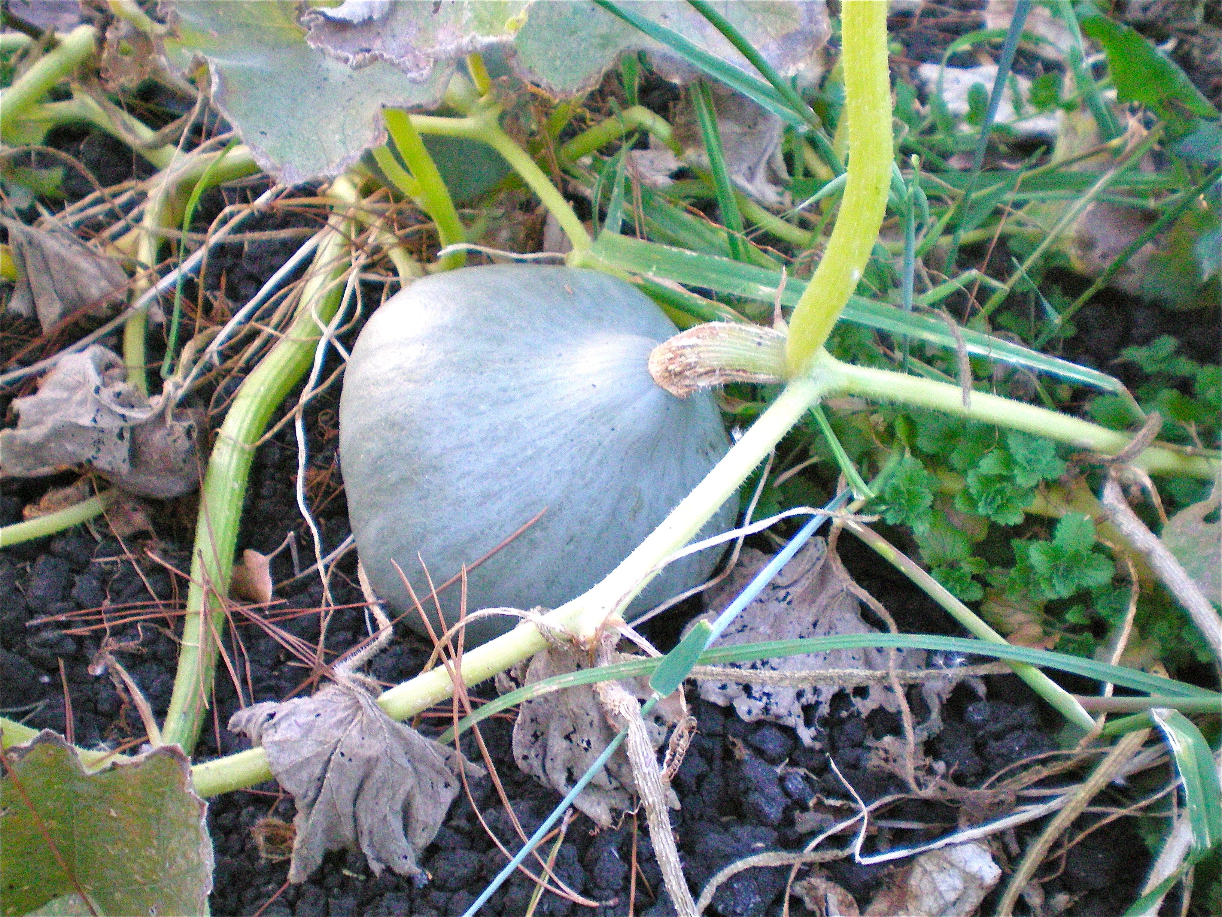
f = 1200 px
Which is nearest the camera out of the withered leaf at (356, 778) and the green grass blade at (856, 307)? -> withered leaf
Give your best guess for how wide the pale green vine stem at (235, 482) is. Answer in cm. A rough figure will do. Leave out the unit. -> 2
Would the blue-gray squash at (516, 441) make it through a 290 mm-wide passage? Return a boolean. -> True
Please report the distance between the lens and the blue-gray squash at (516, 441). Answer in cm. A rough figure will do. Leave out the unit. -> 50
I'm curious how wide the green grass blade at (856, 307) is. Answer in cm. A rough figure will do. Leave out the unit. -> 1
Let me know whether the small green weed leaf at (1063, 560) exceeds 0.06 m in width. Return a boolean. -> False
